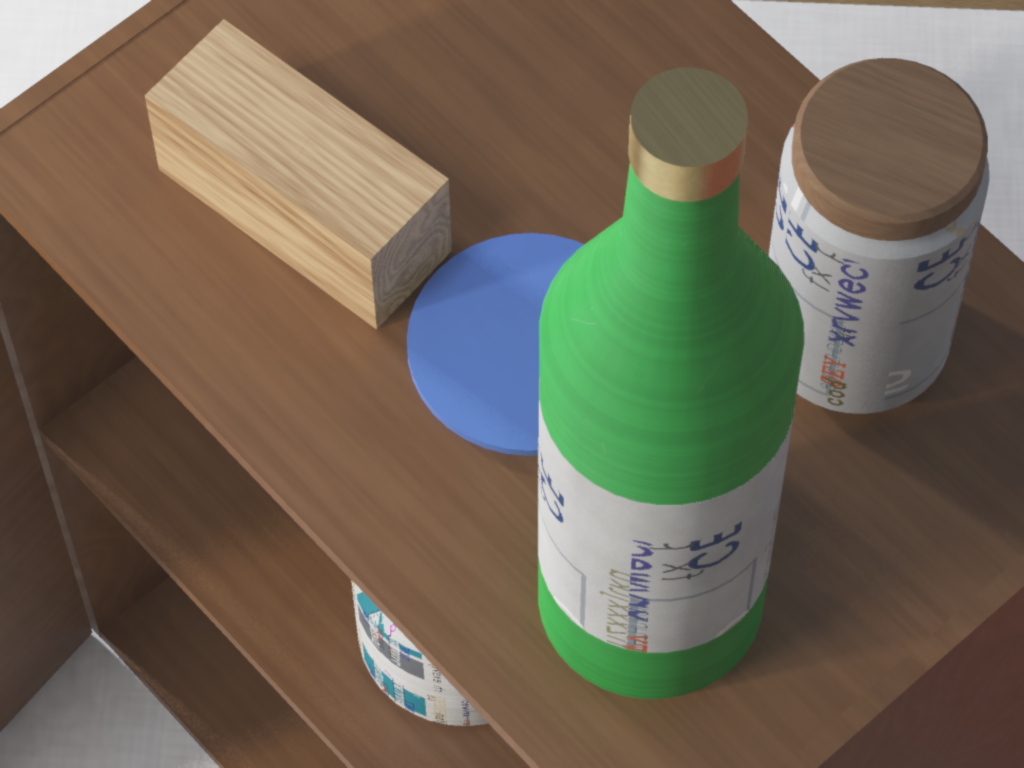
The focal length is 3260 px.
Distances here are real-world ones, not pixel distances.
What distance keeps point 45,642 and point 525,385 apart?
46.7 centimetres

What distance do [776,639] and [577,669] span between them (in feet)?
0.222

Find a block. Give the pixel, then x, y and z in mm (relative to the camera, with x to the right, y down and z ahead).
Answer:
(300, 173), at (-72, -72, 1117)

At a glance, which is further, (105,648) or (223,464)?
(105,648)

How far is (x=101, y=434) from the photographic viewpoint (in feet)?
4.484

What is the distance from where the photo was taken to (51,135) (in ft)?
3.879

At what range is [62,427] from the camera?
1368 mm

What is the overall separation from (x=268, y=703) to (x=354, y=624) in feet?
0.746

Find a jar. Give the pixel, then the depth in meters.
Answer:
(879,228), 1.015 meters

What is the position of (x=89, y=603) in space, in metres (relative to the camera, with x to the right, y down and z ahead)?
(-0.198, 0.103, 1.530)

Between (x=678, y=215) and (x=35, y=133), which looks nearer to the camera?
(x=678, y=215)

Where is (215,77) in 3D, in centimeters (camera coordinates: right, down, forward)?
(-10.3, -10.7, 113.5)

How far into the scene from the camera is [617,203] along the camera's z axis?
1.168 m

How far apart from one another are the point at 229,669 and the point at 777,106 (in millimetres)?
491

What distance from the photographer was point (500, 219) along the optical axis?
116.5 centimetres

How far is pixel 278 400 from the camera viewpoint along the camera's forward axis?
1.132 metres

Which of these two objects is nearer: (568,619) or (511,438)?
(568,619)

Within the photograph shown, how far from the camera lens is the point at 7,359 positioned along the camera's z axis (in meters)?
1.314

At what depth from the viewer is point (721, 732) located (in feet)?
3.524
